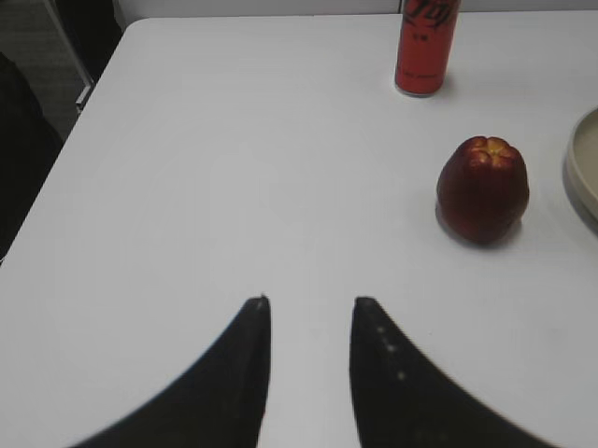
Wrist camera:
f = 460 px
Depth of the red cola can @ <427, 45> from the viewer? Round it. 47 centimeters
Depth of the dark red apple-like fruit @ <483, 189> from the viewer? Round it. 34 centimeters
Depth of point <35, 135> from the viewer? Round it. 93 centimeters
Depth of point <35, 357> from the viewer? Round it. 33 centimeters
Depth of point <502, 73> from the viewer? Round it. 54 centimeters
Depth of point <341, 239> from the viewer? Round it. 39 centimeters
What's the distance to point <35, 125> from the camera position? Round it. 94 centimeters
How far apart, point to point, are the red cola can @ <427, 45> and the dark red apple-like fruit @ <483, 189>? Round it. 19 centimeters
